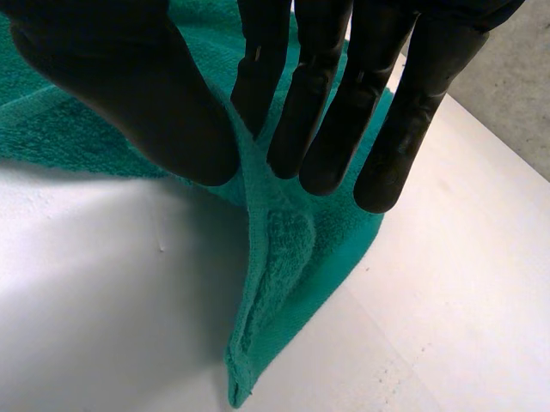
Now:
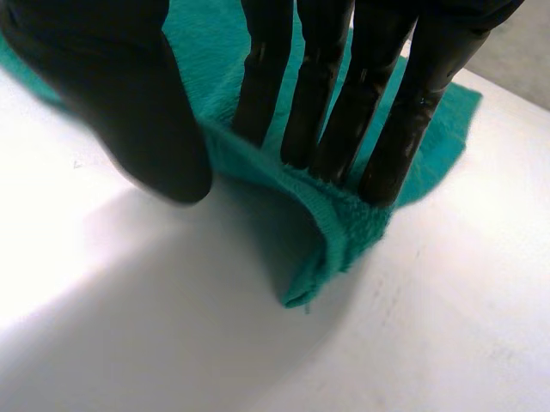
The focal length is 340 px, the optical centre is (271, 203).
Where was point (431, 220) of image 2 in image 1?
[443, 317]
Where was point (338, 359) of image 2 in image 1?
out of view
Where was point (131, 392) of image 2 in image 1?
out of view
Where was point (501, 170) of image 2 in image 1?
[520, 276]
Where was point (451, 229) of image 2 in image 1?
[458, 330]
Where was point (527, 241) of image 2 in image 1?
[525, 357]
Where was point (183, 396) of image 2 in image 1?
out of view
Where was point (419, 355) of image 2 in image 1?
out of view
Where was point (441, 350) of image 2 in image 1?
out of view
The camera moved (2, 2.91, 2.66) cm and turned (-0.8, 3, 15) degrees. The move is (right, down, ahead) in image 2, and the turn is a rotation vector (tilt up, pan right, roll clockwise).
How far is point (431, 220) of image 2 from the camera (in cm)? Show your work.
Same point in image 1: (443, 317)
Lens distortion: small
Corrected for the turn = (443, 317) rotated by (0.8, -3, -15) degrees = (443, 264)
Parallax in y = 264 - 220 = 44 px
Pixels from centre = 264 - 203 = 61 px
Depth = (focal length * move down - pixels from centre * move ahead) / parallax = (340 * 2.91 - 61 * 2.66) / 44 = (989.4 - 162.26) / 44 = 827.14 / 44 = 18.8 cm
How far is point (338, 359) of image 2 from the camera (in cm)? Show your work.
Same point in image 1: out of view, so can't triangulate
Depth ~ 10.6 cm
